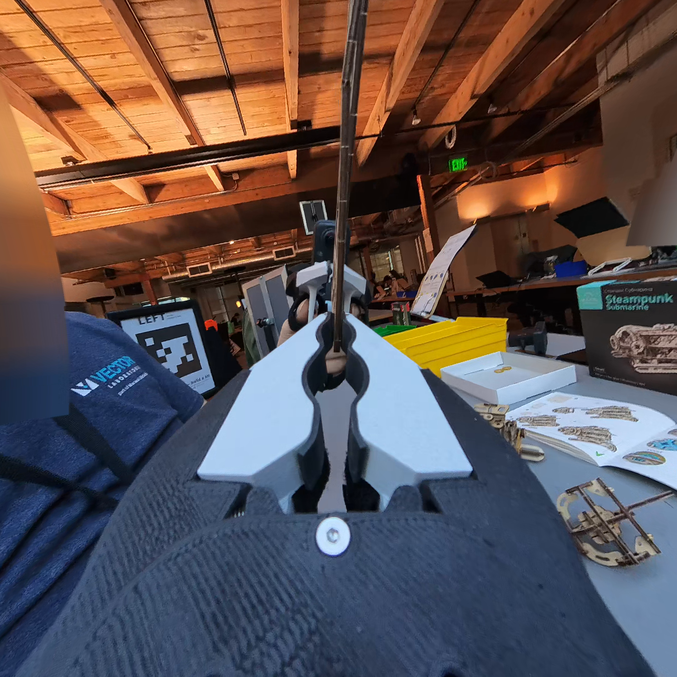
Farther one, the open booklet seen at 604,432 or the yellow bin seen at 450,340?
the yellow bin
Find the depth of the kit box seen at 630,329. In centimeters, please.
44.9cm
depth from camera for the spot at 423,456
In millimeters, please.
68mm
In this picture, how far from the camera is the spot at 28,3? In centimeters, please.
200.5cm
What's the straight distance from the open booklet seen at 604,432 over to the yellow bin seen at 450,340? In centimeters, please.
36.0cm
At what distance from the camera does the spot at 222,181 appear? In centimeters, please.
469.5cm
